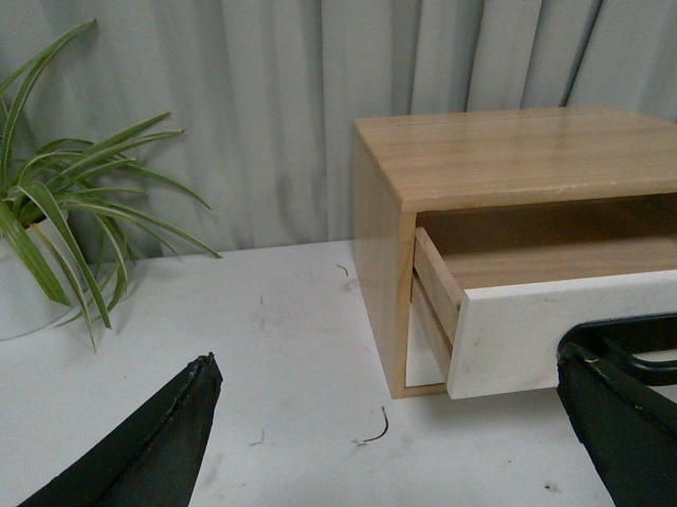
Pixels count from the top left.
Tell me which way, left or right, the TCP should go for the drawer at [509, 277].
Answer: right
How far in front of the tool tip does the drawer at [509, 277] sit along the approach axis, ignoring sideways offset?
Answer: 229 mm
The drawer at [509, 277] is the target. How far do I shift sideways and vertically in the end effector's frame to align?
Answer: right: 139 mm, then down: 125 mm
